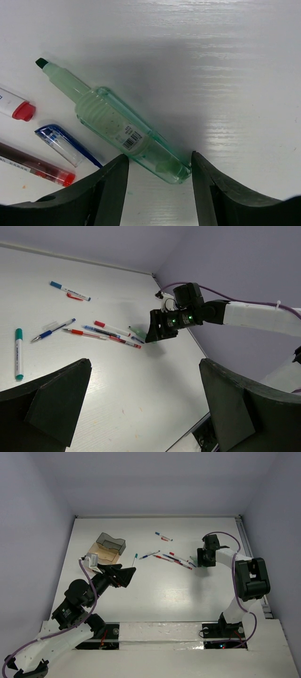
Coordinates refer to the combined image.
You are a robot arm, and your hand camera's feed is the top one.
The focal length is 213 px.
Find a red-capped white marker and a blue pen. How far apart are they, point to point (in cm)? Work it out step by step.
Red-capped white marker: pixel (10, 104), depth ≈ 13.1 cm
Blue pen: pixel (61, 143), depth ≈ 14.5 cm
Offset in the image plane ≈ 3.6 cm
Depth offset = 14.5 − 13.1 = 1.4 cm
Distance = √(offset in the image plane² + depth offset²) = √(3.6² + 1.4²) = 3.9 cm
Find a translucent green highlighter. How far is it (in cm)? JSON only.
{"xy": [126, 133], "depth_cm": 13.5}
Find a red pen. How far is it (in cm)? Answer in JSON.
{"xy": [32, 164], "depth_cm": 14.9}
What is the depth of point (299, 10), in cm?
11.7
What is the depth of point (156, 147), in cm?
14.2
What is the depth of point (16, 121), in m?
0.142
